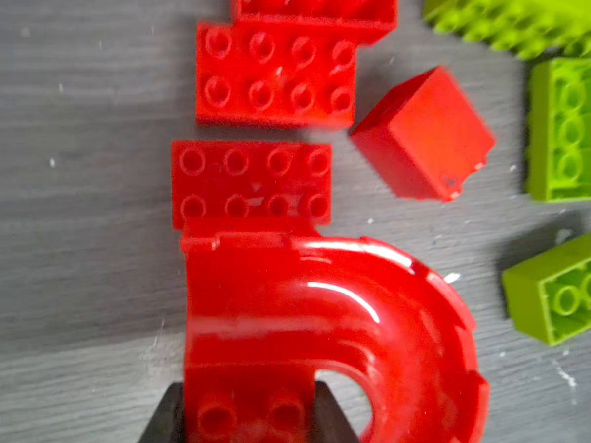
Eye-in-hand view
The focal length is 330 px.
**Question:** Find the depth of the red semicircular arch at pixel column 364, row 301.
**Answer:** Approx. 8.9 cm

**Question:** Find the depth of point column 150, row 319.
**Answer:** Approx. 13.6 cm

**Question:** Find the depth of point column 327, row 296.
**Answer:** Approx. 8.5 cm

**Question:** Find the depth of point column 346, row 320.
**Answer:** Approx. 8.8 cm

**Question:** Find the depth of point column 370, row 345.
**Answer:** Approx. 9.2 cm

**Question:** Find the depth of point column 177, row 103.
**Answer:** Approx. 13.2 cm

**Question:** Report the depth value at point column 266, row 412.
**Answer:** Approx. 7.5 cm

